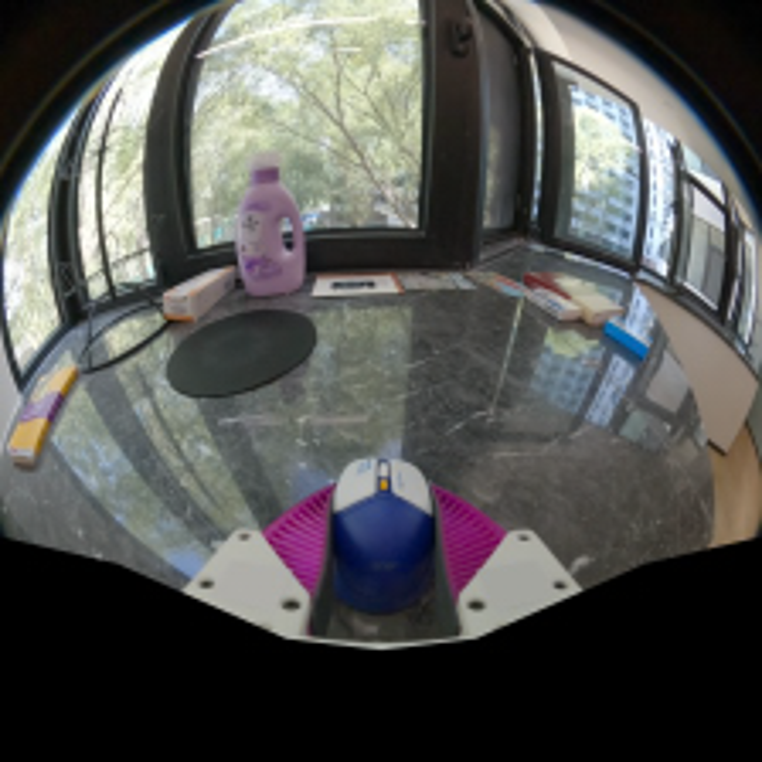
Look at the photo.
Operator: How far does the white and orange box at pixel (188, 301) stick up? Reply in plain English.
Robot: It's 6 cm tall.
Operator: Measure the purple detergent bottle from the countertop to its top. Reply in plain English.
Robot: I'd say 25 cm.
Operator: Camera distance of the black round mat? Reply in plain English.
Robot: It's about 35 cm away.
